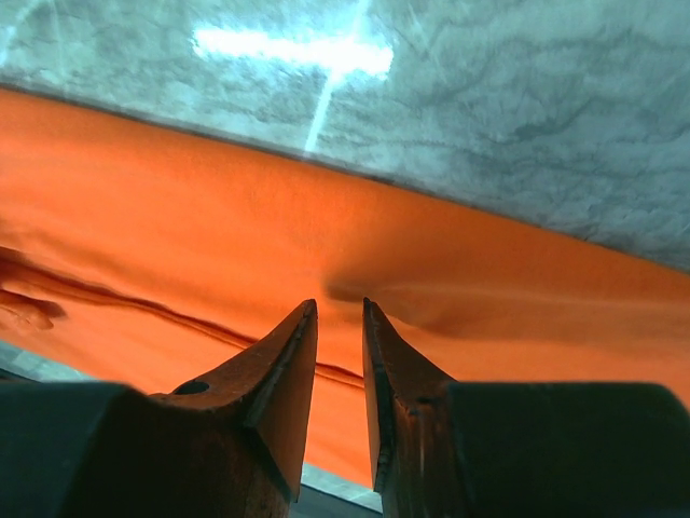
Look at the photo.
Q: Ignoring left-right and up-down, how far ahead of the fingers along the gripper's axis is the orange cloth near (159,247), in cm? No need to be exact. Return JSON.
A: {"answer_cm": 3}
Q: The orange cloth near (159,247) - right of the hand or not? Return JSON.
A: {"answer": false}
